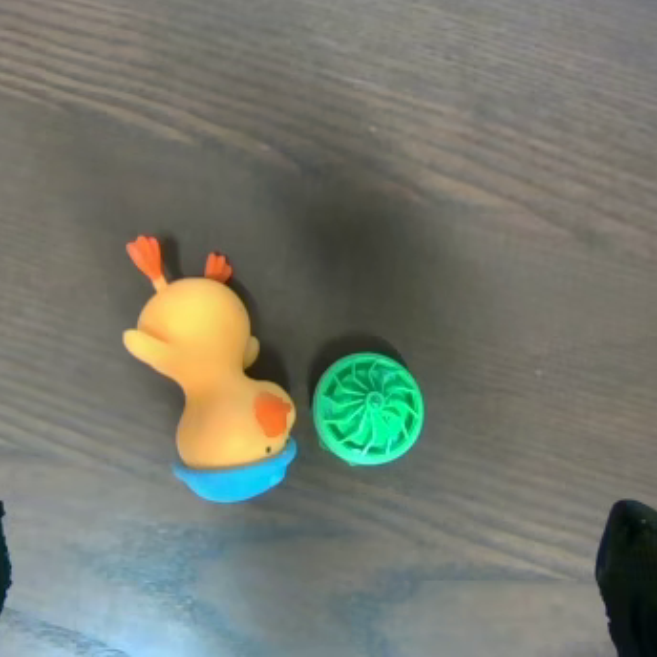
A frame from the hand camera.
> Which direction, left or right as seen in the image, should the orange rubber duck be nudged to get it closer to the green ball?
Right
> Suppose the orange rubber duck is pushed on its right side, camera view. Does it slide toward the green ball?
No
